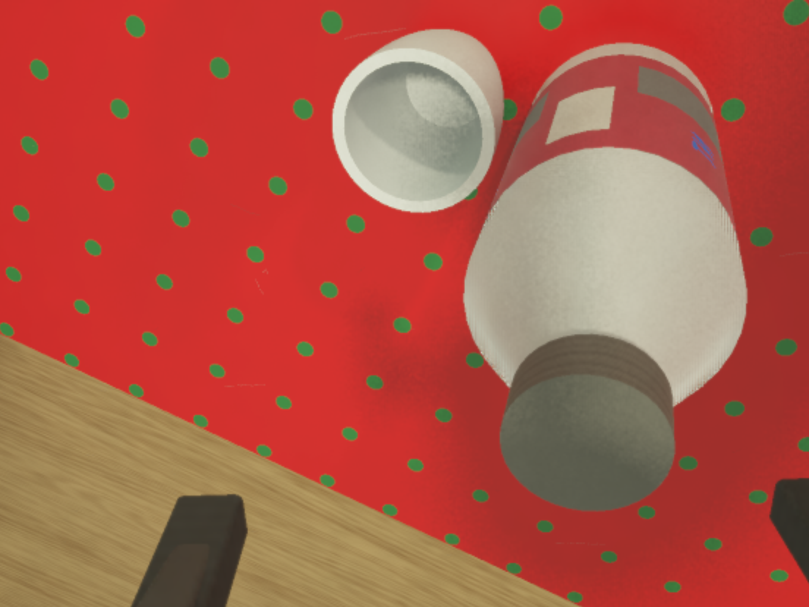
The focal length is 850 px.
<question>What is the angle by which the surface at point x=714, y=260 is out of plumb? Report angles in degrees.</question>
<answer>29</answer>
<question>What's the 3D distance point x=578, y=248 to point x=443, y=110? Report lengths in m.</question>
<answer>0.139</answer>
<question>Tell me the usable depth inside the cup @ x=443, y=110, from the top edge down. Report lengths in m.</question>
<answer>0.051</answer>
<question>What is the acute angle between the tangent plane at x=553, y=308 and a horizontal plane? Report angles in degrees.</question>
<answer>61</answer>
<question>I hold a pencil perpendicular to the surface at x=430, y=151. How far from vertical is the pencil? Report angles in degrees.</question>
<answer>81</answer>
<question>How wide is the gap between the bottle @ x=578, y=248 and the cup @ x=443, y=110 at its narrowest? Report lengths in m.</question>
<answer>0.005</answer>
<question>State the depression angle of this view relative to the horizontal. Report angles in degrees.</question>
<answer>57</answer>
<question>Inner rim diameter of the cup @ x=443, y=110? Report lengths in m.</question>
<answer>0.040</answer>
